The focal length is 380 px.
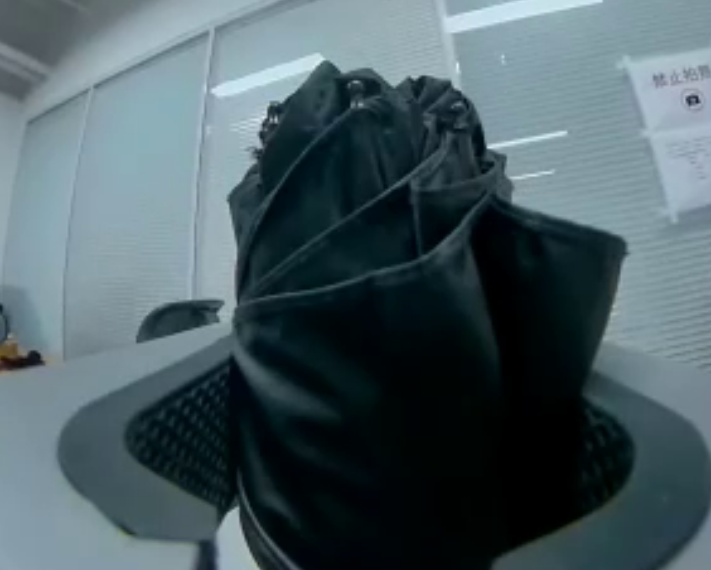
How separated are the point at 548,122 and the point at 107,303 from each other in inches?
79.42

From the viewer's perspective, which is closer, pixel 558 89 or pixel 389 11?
pixel 558 89

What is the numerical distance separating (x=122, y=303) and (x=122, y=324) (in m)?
0.09

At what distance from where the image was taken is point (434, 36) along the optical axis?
1.05 meters

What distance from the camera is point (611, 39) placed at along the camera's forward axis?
823 millimetres

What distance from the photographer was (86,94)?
196.3cm

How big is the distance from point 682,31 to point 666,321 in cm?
84.7

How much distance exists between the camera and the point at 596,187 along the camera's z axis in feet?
2.95

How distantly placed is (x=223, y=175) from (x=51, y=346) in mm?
1610

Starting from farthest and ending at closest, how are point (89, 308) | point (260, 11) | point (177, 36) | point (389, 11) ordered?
point (89, 308), point (177, 36), point (260, 11), point (389, 11)

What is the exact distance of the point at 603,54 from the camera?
2.756ft

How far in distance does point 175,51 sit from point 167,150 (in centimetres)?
55.6

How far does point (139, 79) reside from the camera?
1.72 m

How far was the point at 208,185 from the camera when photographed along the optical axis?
4.830ft

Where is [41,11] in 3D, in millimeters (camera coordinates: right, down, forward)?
(-2800, -2035, 2197)

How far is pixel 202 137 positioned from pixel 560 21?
1452mm

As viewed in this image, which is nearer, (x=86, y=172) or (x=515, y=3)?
(x=515, y=3)

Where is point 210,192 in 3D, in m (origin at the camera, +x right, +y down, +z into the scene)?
(-0.585, -0.341, 1.467)

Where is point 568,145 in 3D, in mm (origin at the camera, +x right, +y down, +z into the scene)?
(596, -355, 918)

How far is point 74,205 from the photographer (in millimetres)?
1935

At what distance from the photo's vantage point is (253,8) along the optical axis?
1364 millimetres

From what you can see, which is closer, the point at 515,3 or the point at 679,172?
the point at 679,172

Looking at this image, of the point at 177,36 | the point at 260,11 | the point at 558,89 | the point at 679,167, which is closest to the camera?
the point at 679,167
